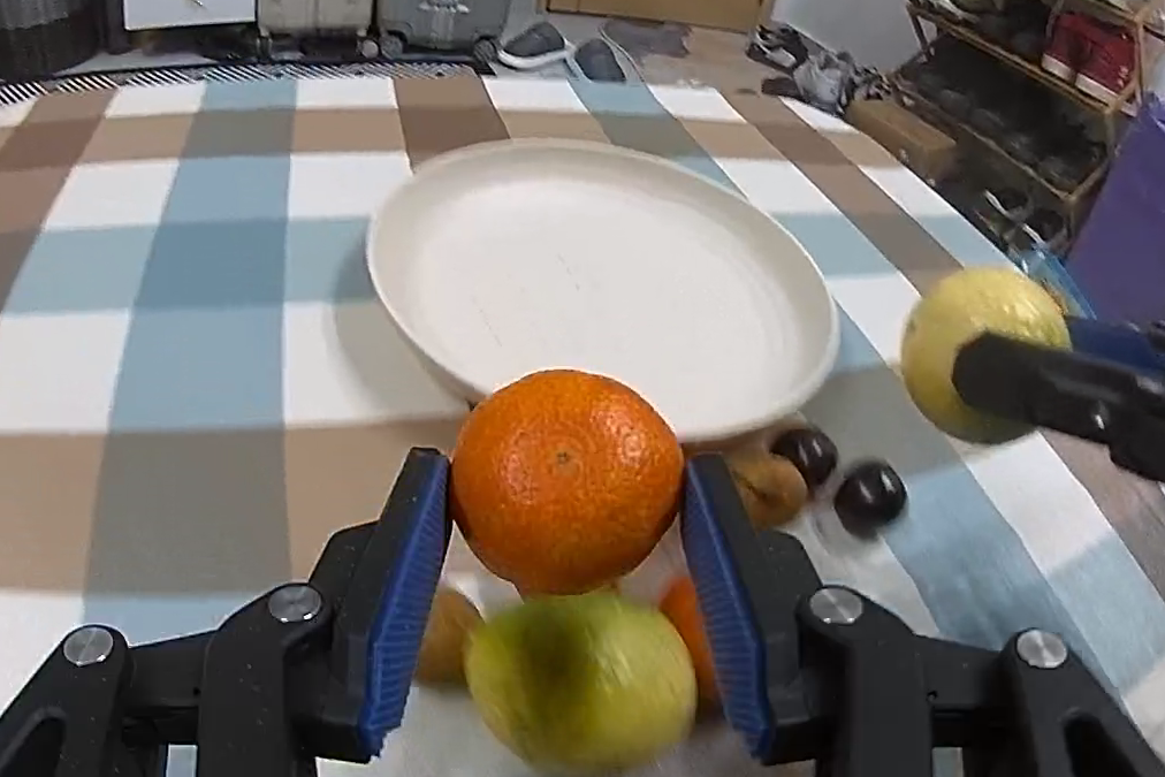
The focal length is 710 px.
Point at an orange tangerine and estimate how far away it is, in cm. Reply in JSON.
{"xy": [569, 477], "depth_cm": 11.0}
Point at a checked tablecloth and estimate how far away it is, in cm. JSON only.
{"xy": [69, 372], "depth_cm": 24.2}
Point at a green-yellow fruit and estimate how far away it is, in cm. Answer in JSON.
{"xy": [581, 680], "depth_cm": 14.3}
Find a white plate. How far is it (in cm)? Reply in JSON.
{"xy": [470, 218], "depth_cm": 36.6}
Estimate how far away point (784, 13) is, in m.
2.749
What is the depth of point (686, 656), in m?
0.159
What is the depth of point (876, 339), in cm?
36.1
